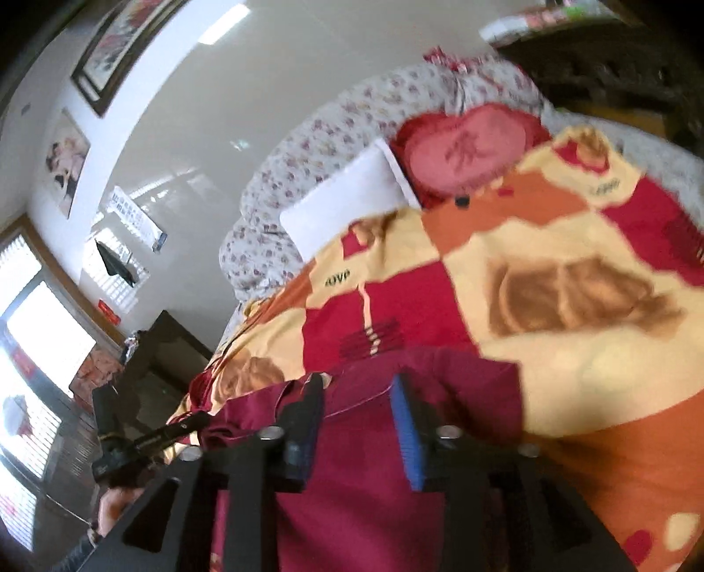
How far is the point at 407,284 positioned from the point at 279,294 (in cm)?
31.8

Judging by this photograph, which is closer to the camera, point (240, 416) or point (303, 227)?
point (240, 416)

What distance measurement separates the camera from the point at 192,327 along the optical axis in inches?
66.60

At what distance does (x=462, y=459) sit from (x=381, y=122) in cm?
83.5

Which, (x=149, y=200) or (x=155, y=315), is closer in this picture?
(x=149, y=200)

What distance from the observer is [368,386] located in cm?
23.3

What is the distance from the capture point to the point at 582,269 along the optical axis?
0.679ft

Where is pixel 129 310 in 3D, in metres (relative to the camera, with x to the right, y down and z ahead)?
(-1.811, -0.009, 1.625)

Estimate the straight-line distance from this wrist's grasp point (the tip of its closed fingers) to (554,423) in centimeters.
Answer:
14.4

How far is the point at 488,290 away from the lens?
26.1 centimetres

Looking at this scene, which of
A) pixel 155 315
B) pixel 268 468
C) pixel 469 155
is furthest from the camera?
pixel 155 315

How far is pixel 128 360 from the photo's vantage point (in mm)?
1258

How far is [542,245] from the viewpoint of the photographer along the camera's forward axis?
0.819 ft

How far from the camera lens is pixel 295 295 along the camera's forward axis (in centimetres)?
51.3

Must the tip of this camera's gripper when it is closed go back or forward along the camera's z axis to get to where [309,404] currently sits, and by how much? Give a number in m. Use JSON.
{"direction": "back", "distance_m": 0.032}

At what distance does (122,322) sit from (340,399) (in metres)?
2.493

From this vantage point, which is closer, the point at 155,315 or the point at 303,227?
the point at 303,227

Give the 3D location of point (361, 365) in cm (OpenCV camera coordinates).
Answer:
(0.7, 5.5, 27.1)

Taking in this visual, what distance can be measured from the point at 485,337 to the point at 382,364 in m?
0.106

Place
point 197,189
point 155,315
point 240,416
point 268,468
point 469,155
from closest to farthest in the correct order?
point 268,468, point 240,416, point 469,155, point 197,189, point 155,315

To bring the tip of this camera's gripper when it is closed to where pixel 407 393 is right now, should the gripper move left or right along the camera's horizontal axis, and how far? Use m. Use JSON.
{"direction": "right", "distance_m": 0.019}

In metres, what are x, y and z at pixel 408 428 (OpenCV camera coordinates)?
(0.018, 0.039, 0.082)

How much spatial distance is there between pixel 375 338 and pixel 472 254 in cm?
16.5

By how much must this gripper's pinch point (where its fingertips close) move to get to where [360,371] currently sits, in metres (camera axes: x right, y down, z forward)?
(0.005, 0.022, 0.133)

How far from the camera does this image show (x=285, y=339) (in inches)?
18.00

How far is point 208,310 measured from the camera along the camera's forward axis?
5.151 feet

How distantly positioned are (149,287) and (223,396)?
1.571 m
